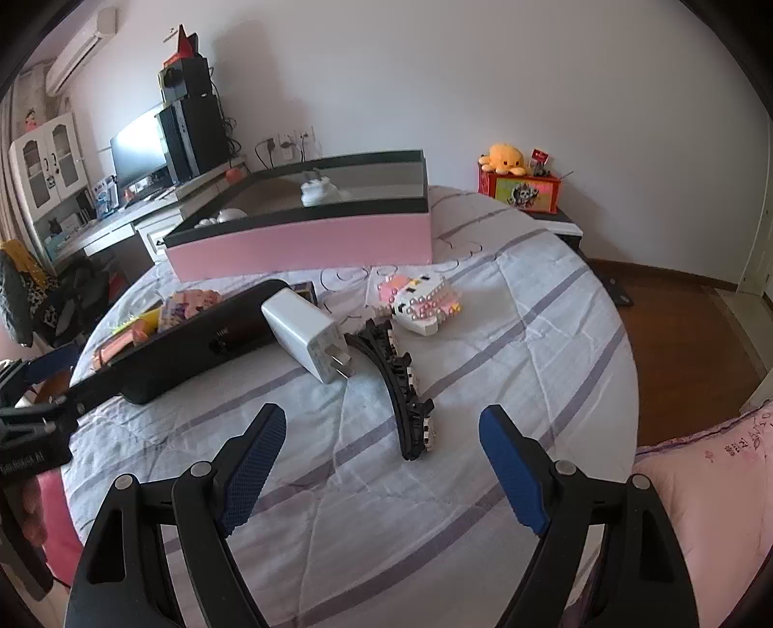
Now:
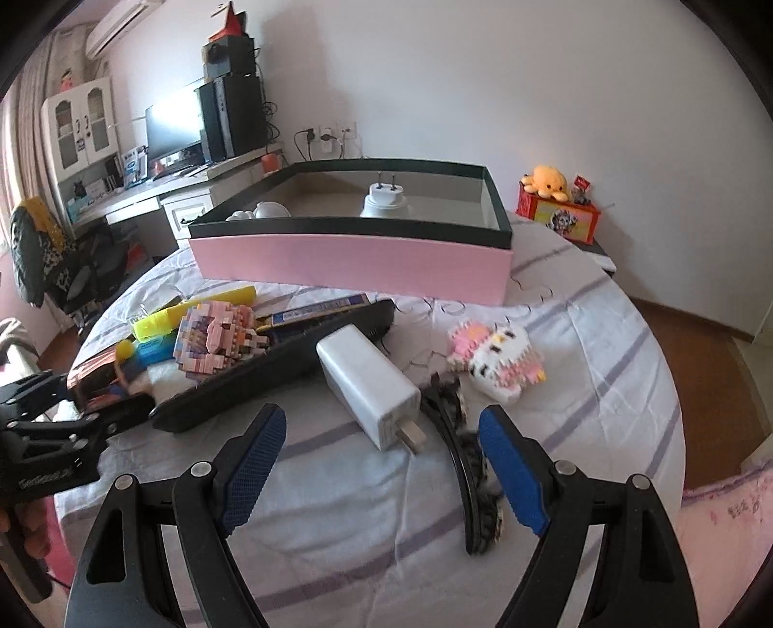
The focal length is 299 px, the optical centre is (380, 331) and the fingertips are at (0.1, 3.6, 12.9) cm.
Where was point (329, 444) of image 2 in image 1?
[282, 385]
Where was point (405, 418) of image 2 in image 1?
[334, 348]
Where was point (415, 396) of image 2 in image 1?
[335, 327]
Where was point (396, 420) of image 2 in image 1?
[325, 349]
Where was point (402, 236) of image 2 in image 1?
[335, 217]
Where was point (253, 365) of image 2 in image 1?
[204, 322]
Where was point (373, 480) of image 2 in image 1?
[316, 407]
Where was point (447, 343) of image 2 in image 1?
[376, 295]
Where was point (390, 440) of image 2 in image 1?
[328, 372]
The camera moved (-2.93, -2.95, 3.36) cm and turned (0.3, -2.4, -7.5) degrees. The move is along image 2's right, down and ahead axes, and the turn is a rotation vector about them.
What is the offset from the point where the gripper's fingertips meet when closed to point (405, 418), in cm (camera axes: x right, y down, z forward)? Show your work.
Match in image 1: (334, 348)
Lens distortion: small
Without the rotation = (334, 348) rotated by (-0.3, 2.4, 7.5) degrees = (345, 344)
Shift in y = 344 - 418 = -74 px
Pixels from centre = 344 - 331 = 13 px
Depth = (focal length · move down - pixels from centre · move ahead) / shift = (299 · (-2.95) - 13 · 3.36) / (-74) = (-882.05 - 43.68) / (-74) = -925.73 / (-74) = 12.5 cm
Right of the camera = (x - centre x) · depth / focal length = (405 - 380) · 12.5 / 299 = 1.0 cm
Down from the camera = (y - centre y) · depth / focal length = (418 - 331) · 12.5 / 299 = 3.6 cm
Offset = (right, down, depth) - fingertips = (1.0, 3.6, 12.5) - (0.1, 3.6, 12.9) = (0.9, 0.0, -0.4) cm
Is that point where the fingertips would close? yes
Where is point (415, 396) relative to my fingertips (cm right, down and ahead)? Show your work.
Match in image 1: (335, 327)
Lens distortion: small
Without the rotation = (335, 327) rotated by (-0.3, 2.4, 7.5) degrees = (349, 324)
Shift in y = 324 - 396 = -72 px
Pixels from centre = 324 - 331 = -7 px
Depth = (focal length · move down - pixels from centre · move ahead) / shift = (299 · (-2.95) - (-7) · 3.36) / (-72) = (-882.05 - (-23.52)) / (-72) = -858.53 / (-72) = 11.9 cm
Right of the camera = (x - centre x) · depth / focal length = (415 - 380) · 11.9 / 299 = 1.4 cm
Down from the camera = (y - centre y) · depth / focal length = (396 - 331) · 11.9 / 299 = 2.6 cm
Offset = (right, down, depth) - fingertips = (1.4, 2.6, 11.9) - (0.1, 3.6, 12.9) = (1.3, -1.0, -1.0) cm
Is that point where the fingertips would close? maybe
